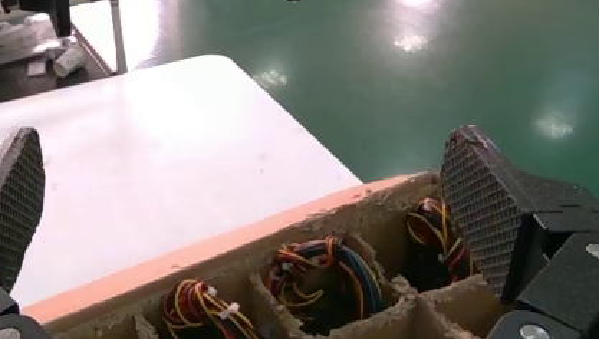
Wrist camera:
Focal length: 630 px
How far away from the viewer does the surface at 191,181 sit?
Answer:
1.00 m
Which has more distance from the camera: the surface at 435,105 or the surface at 371,7?
Answer:
the surface at 371,7
Could you estimate how far the surface at 148,49 is from the camera?
Answer:
2.77 m
Where along the depth axis is the surface at 312,145, counting from the camera?
Answer:
1.09 m
